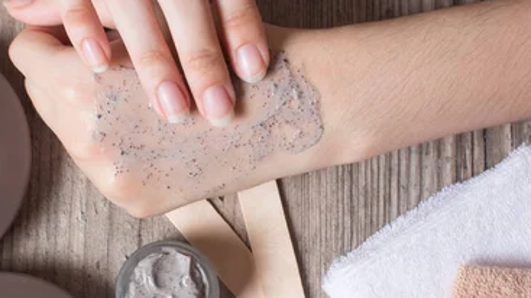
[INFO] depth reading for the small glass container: 0.439 m
